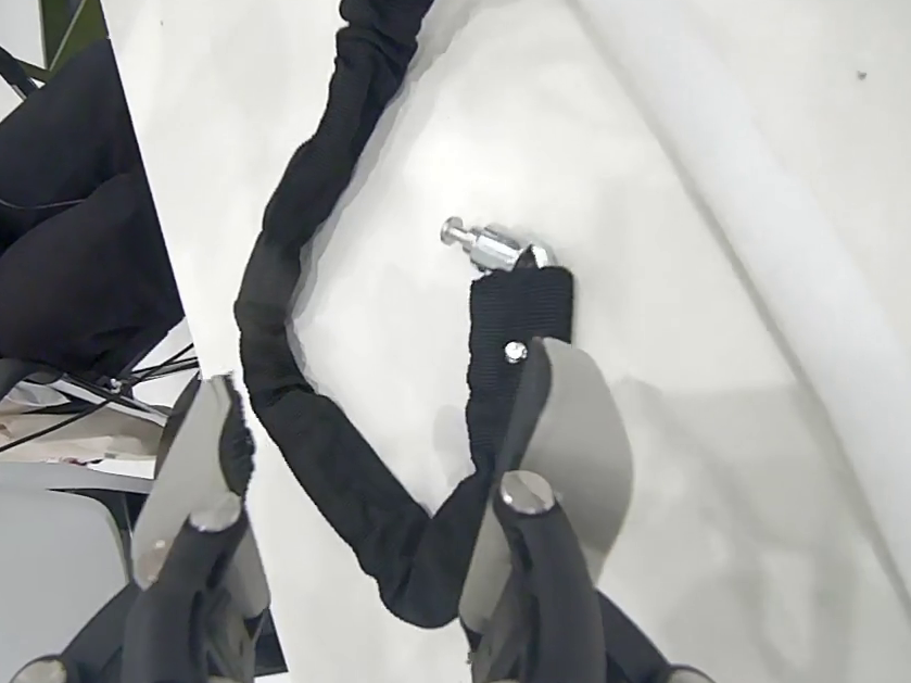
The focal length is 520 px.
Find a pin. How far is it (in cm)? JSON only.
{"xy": [484, 249], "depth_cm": 18.1}
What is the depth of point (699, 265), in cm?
14.7
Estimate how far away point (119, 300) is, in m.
0.578
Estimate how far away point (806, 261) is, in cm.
10.0
